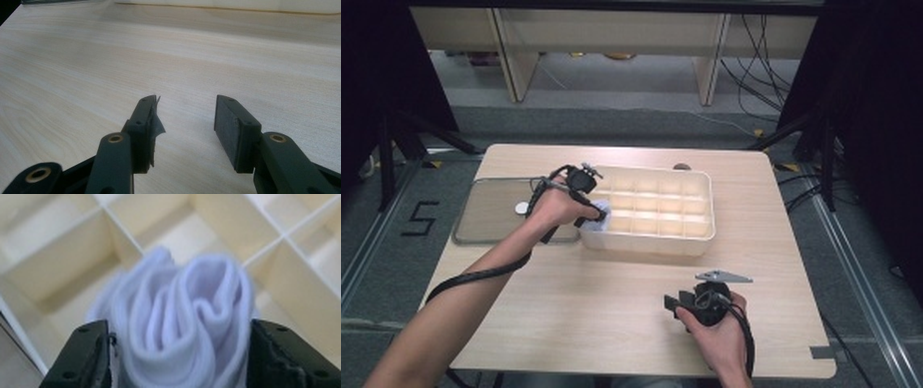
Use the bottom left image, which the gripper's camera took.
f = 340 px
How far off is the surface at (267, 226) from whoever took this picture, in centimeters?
16.5 centimeters.
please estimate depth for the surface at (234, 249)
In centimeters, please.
20.4 centimeters.
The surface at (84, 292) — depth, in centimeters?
19.7 centimeters.
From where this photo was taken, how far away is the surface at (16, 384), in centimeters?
18.1 centimeters.
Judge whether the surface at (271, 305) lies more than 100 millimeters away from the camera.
Yes.
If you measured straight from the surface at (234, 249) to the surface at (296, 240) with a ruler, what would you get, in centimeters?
3.3 centimeters.
